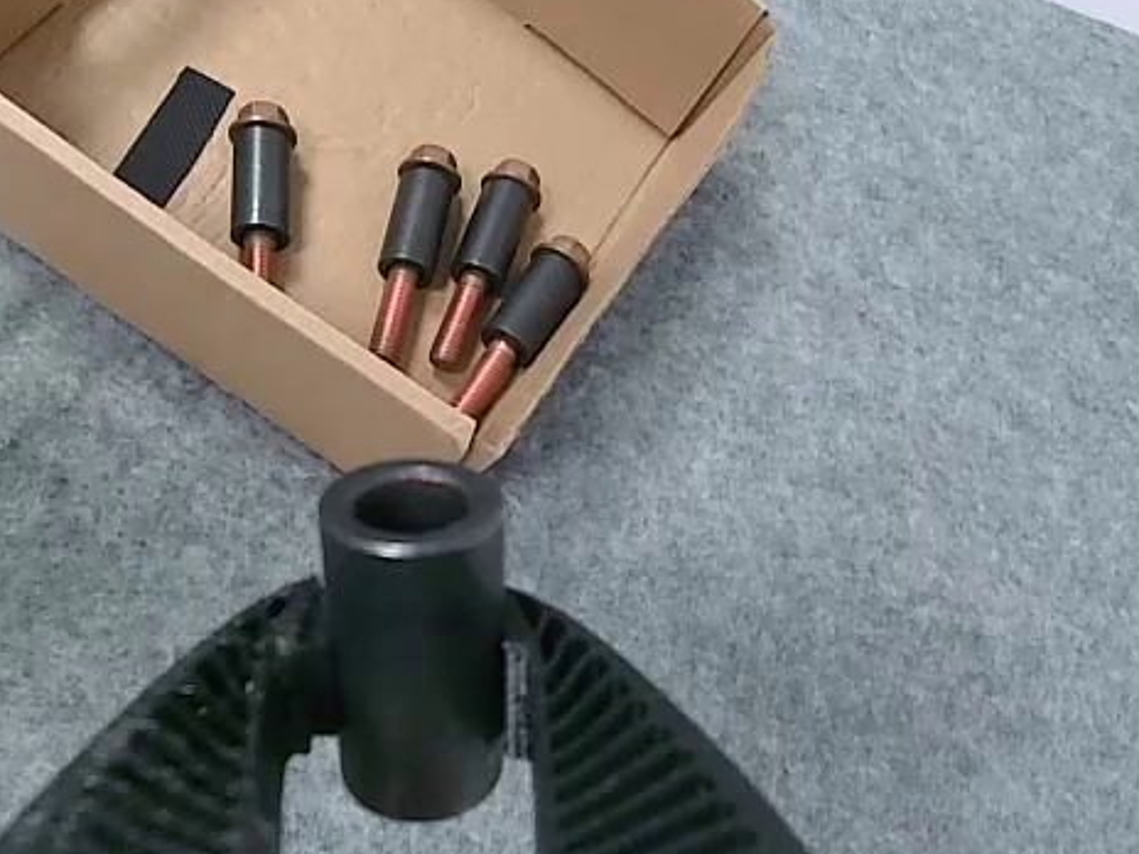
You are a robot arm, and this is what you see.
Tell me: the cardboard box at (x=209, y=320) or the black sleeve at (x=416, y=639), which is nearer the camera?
black sleeve

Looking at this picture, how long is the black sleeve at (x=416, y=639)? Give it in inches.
1.7

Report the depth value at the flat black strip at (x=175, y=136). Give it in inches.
13.5

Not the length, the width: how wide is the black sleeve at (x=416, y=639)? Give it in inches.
0.8

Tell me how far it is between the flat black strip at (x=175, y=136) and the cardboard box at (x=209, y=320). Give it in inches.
3.5

